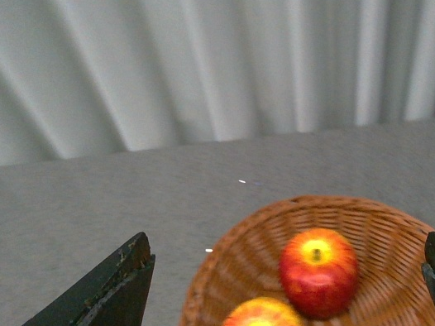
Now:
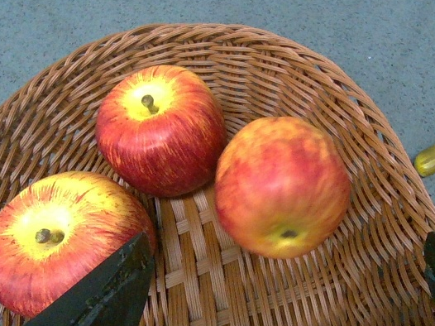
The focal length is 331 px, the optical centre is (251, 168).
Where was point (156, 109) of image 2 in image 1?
[323, 259]
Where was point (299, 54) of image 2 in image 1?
[405, 220]
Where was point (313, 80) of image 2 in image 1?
[417, 238]
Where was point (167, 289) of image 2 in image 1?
out of view
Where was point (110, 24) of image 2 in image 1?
[250, 182]
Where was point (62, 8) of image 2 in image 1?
[215, 170]
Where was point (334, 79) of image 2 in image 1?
hidden
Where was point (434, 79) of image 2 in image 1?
out of view
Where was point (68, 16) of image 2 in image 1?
[220, 176]
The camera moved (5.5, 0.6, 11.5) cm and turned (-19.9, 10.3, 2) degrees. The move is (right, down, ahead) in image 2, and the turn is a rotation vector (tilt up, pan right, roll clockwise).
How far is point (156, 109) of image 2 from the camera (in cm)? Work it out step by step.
In image 1: (323, 259)
Lens distortion: small
Corrected for the turn = (323, 259) rotated by (19.9, -10.3, -2) degrees = (262, 139)
Disparity in x = 262 - 156 = 106 px
Pixels from centre = 262 - 251 = 11 px
Depth = (focal length × move right - pixels from centre × move ahead) / disparity = (331 × 5.5 - 11 × 11.5) / 106 = (1820.5 - 126.5) / 106 = 1694 / 106 = 16.0 cm
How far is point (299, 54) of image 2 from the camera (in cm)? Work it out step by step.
In image 1: (405, 220)
Lens distortion: small
Corrected for the turn = (405, 220) rotated by (19.9, -10.3, -2) degrees = (338, 100)
Disparity in y = 100 - 54 = 46 px
Pixels from centre = 100 - 168 = -68 px
Depth = (focal length × move down - pixels from centre × move ahead) / disparity = (331 × 0.6 - (-68) × 11.5) / 46 = (198.6 - (-782)) / 46 = 980.6 / 46 = 21.3 cm
